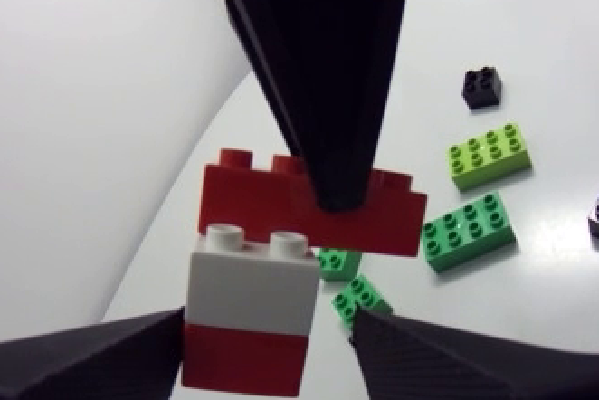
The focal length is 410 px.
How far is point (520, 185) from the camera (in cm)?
25.7
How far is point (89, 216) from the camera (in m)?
0.65
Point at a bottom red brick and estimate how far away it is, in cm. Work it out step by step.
Position in the image: (236, 361)
Edges: (183, 355), (302, 367)
Size in pixels = √((302 - 183)² + (367 - 355)²) = 120 px
Physical size ≈ 3.1 cm
Depth = focal length · physical size / size in pixels = 410 · 3.1 / 120 = 10.6 cm
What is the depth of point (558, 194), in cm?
23.0
